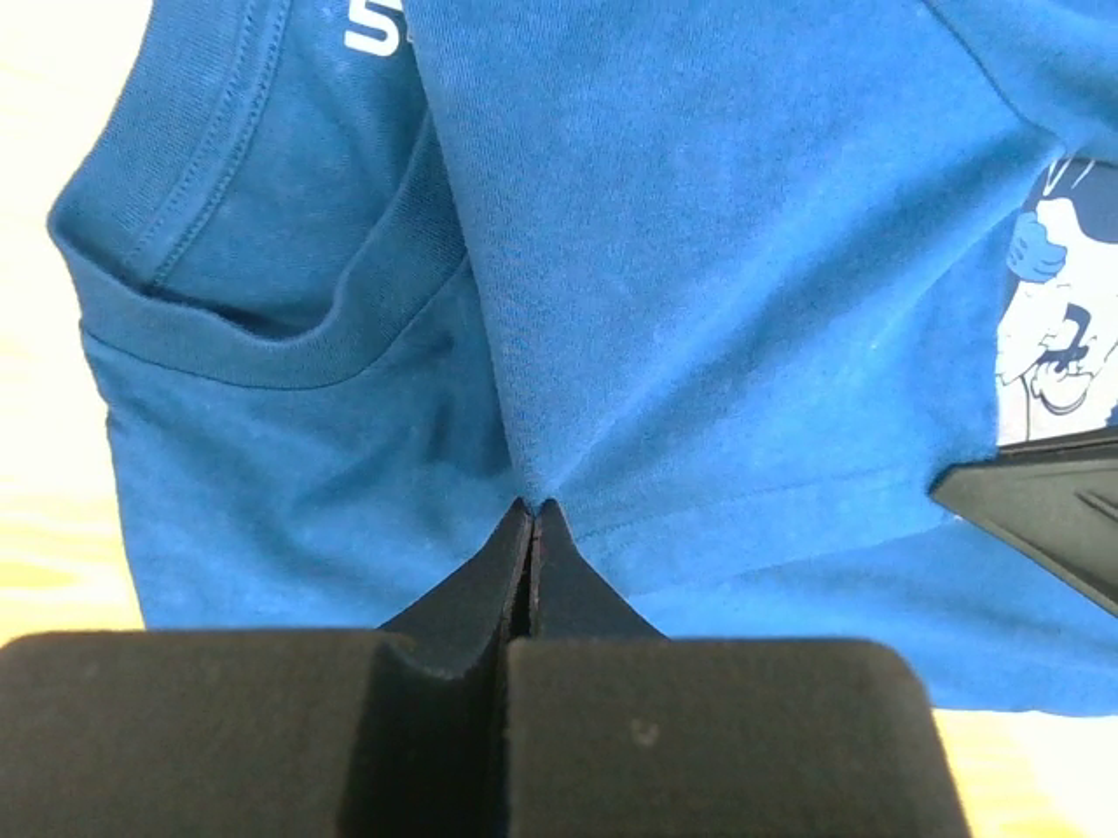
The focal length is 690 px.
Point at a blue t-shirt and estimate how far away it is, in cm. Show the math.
Position in the image: (711, 332)
Opposite edges: (89, 356), (996, 356)
Size in pixels = 996 − 89 = 907 px
Real size ≈ 25.6 cm
Depth = focal length × real size / size in pixels = 690 × 25.6 / 907 = 19.5 cm
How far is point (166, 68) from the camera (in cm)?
14.9
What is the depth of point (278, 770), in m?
0.029
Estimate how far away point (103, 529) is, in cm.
18.8
